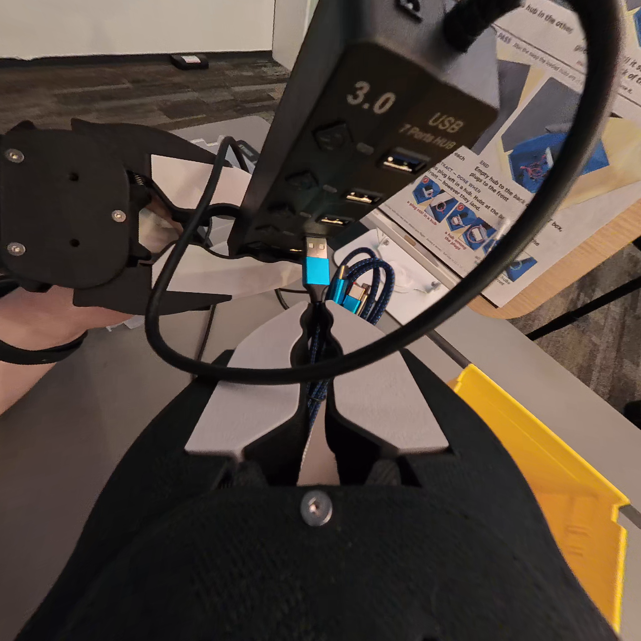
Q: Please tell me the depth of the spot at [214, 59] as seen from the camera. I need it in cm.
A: 248.2
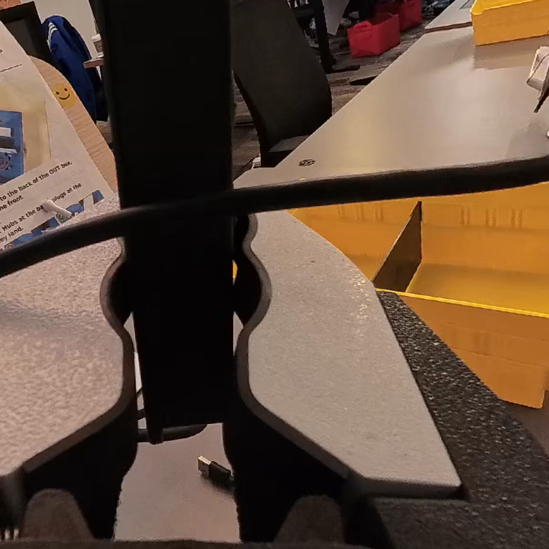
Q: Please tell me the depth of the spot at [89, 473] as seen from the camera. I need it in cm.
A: 6.9
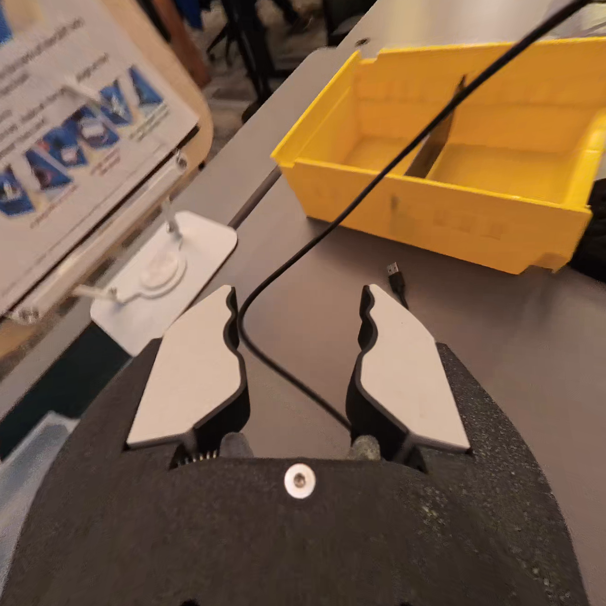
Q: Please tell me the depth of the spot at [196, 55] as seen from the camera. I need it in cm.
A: 226.9
